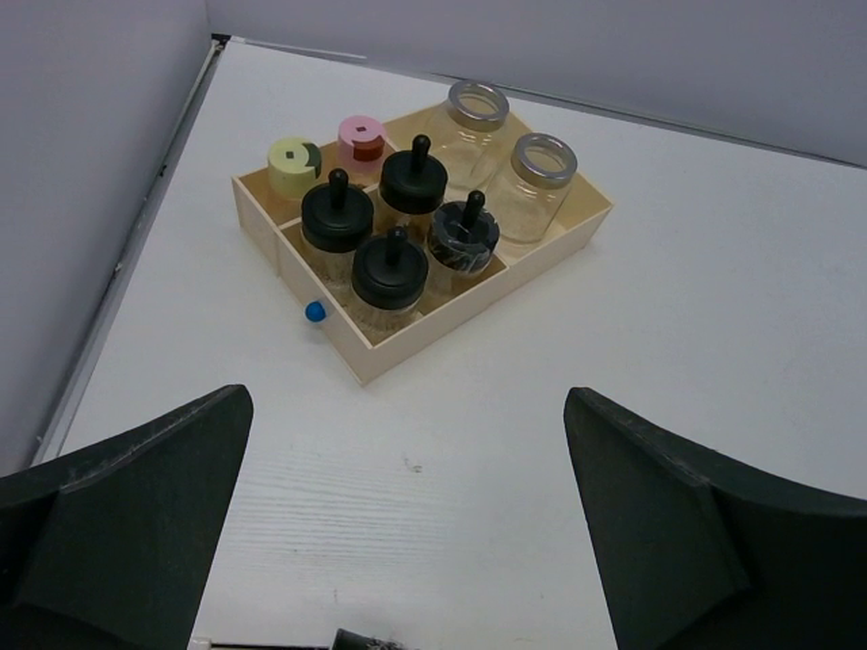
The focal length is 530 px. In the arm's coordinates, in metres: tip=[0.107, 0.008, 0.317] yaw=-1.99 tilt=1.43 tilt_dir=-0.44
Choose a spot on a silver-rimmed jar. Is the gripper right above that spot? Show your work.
Silver-rimmed jar: at (531, 183)
Going straight down, the gripper lands at: (346, 560)
Gap right in the picture ≈ 0.149 m
Gap up in the picture ≈ 0.346 m
Picture right, in the arm's axes = (cos(yaw), sin(yaw)) = (cos(-1.99), sin(-1.99)) = (-0.407, -0.913)
Picture up, in the arm's axes = (-sin(yaw), cos(yaw)) = (0.913, -0.407)
Move = gap right * picture right + gap up * picture up = 0.149 * (-0.407, -0.913) + 0.346 * (0.913, -0.407) = (0.255, -0.277) m
Target = tip + move = (0.107, 0.008) + (0.255, -0.277) = (0.362, -0.269) m
Distance to move = sqrt(0.255^2 + (-0.277)^2) = 0.377 m
Lined up (within 0.02 m)? 0.377 >= 0.02, so no
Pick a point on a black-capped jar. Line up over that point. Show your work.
Black-capped jar: at (413, 179)
Going straight down, the gripper lands at: (346, 560)
Gap right in the picture ≈ 0.027 m
Gap up in the picture ≈ 0.303 m
Picture right, in the arm's axes = (cos(yaw), sin(yaw)) = (cos(-1.99), sin(-1.99)) = (-0.407, -0.913)
Picture up, in the arm's axes = (-sin(yaw), cos(yaw)) = (0.913, -0.407)
Move = gap right * picture right + gap up * picture up = 0.027 * (-0.407, -0.913) + 0.303 * (0.913, -0.407) = (0.266, -0.148) m
Target = tip + move = (0.107, 0.008) + (0.266, -0.148) = (0.373, -0.140) m
Distance to move = sqrt(0.266^2 + (-0.148)^2) = 0.304 m
Lined up before moving (within 0.02 m)? 0.304 >= 0.02, so no
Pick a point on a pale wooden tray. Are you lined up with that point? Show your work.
Pale wooden tray: at (516, 264)
Going straight down, the gripper lands at: (346, 560)
Gap right in the picture ≈ 0.137 m
Gap up in the picture ≈ 0.262 m
Picture right, in the arm's axes = (cos(yaw), sin(yaw)) = (cos(-1.99), sin(-1.99)) = (-0.407, -0.913)
Picture up, in the arm's axes = (-sin(yaw), cos(yaw)) = (0.913, -0.407)
Move = gap right * picture right + gap up * picture up = 0.137 * (-0.407, -0.913) + 0.262 * (0.913, -0.407) = (0.183, -0.232) m
Target = tip + move = (0.107, 0.008) + (0.183, -0.232) = (0.290, -0.224) m
Distance to move = sqrt(0.183^2 + (-0.232)^2) = 0.295 m
Lined up (within 0.02 m)? 0.295 >= 0.02, so no
